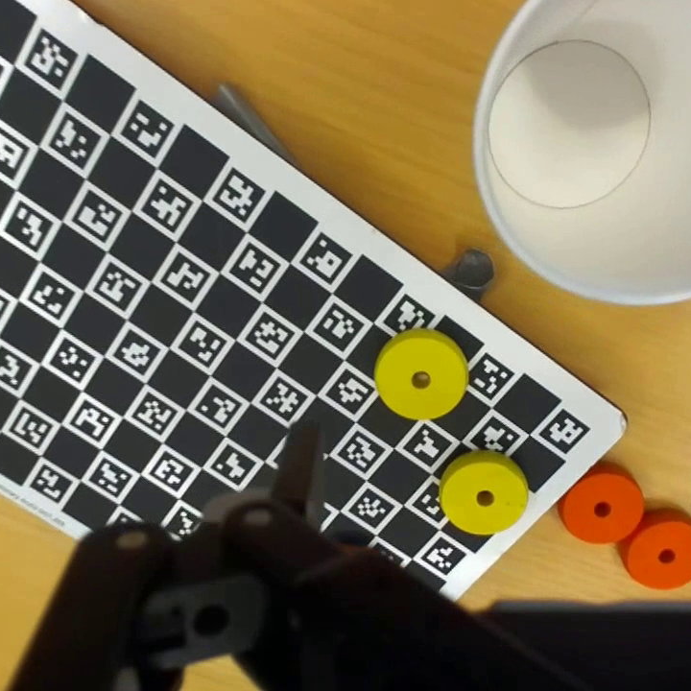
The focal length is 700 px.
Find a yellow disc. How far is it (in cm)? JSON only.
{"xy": [419, 366], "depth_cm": 27.2}
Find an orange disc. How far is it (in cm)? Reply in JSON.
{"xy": [603, 502], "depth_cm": 31.2}
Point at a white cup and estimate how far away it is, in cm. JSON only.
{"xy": [662, 121], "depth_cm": 25.4}
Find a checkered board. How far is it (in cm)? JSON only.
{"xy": [107, 298], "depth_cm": 28.3}
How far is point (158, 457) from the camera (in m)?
0.307
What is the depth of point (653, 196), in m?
0.247
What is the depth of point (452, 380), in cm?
27.4
